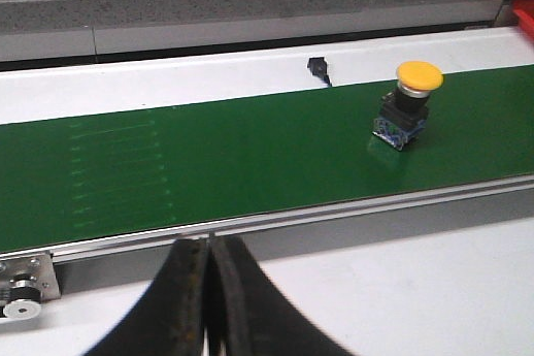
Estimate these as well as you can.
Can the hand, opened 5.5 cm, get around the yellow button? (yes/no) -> yes
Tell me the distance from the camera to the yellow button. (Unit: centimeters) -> about 41.3 cm
